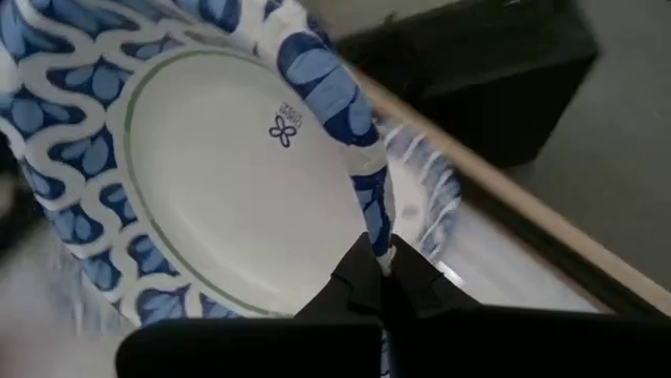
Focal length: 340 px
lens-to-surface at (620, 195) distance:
1.112 m
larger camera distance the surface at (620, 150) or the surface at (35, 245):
the surface at (620, 150)
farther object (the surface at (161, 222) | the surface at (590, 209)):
the surface at (590, 209)
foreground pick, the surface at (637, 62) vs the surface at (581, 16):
the surface at (581, 16)
